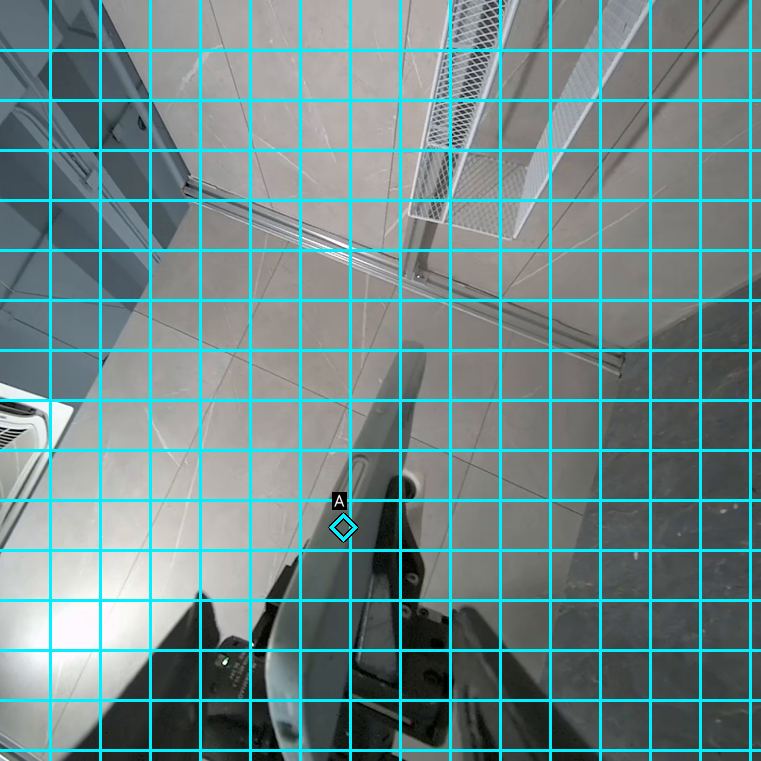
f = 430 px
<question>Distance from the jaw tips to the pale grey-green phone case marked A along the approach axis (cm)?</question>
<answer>About 2.8 centimetres.</answer>
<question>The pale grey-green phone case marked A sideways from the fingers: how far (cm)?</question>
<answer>0.4 centimetres right.</answer>
